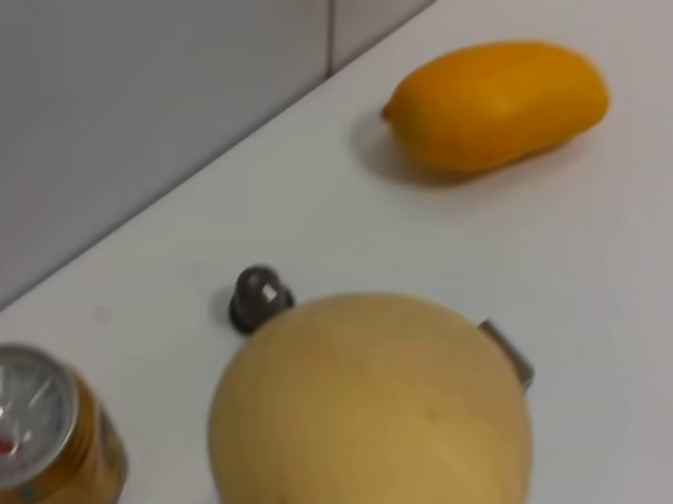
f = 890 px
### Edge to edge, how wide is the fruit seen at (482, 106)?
roughly 0.061 m

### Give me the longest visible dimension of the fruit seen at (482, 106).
roughly 0.109 m

